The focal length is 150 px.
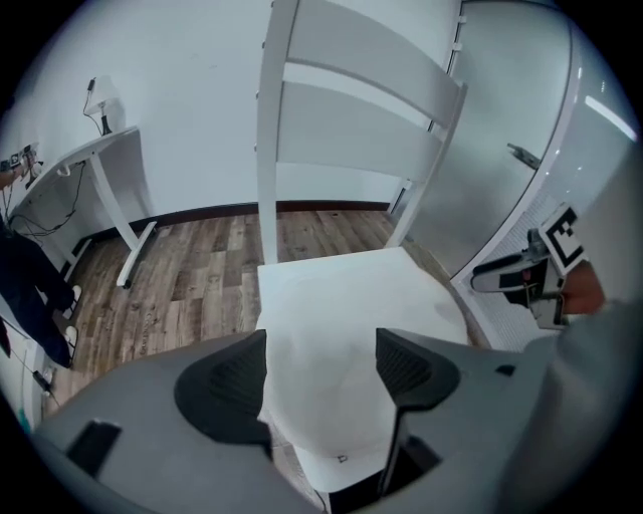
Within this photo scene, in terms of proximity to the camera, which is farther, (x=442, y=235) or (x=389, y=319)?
(x=442, y=235)

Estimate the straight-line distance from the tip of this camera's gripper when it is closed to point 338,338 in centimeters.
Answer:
13.8

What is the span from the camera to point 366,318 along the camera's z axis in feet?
0.824

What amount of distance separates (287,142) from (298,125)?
25 mm

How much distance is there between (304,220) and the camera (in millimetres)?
1223

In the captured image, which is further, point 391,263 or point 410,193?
point 410,193

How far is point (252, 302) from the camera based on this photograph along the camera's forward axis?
706 mm

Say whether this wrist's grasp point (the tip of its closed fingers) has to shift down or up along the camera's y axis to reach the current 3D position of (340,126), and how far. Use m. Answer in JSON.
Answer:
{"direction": "up", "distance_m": 0.234}

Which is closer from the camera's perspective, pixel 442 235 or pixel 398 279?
pixel 398 279

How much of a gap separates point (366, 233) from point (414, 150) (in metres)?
1.031

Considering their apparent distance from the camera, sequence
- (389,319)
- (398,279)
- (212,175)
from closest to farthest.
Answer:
(389,319) → (398,279) → (212,175)

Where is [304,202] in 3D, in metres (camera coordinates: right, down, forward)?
(-0.141, -0.469, 1.258)

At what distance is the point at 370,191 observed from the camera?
1.372 metres

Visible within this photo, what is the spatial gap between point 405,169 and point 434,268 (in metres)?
1.198

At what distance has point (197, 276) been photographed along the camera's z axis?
733mm

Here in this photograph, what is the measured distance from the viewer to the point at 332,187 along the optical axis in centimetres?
123.8

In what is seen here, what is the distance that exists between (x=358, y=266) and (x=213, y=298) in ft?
2.461

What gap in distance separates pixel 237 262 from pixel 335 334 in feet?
2.689

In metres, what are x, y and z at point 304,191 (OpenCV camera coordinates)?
(-0.136, -0.545, 1.197)

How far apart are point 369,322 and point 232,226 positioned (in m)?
1.161

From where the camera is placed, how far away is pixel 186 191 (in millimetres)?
848

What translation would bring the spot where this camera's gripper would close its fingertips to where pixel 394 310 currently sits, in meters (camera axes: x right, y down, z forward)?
(0.133, 0.051, 0.157)

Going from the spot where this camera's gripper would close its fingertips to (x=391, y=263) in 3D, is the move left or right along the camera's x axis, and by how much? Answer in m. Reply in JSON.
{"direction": "right", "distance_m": 0.170}

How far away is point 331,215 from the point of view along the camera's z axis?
1.336m

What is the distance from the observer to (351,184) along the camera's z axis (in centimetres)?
126.1

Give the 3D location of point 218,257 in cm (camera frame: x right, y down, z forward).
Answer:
(-64.4, 0.6, 84.5)

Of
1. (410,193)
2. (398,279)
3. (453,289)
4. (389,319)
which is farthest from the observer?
(410,193)
